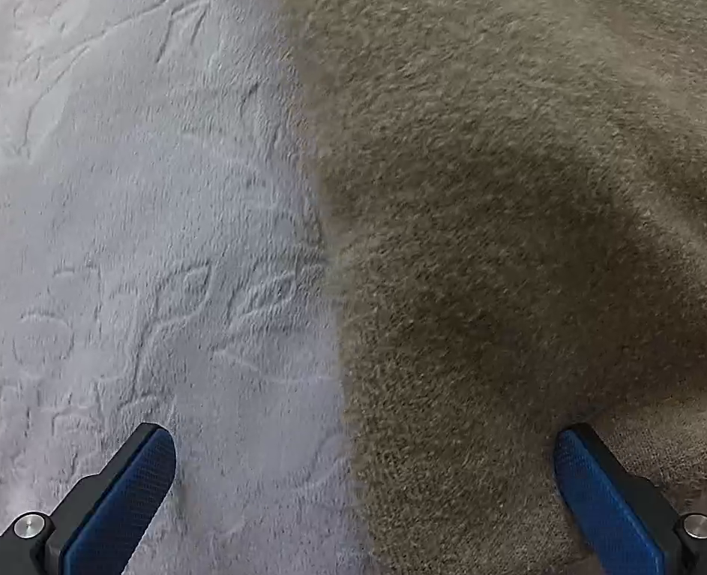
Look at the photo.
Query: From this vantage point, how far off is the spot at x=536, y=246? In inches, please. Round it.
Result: 4 in
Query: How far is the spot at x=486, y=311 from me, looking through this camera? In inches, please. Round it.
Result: 4 in
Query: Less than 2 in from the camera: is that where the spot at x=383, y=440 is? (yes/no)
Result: No
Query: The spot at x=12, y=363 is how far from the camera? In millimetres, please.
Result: 128 mm
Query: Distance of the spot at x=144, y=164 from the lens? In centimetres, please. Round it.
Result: 14 cm
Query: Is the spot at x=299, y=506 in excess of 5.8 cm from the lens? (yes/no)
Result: Yes
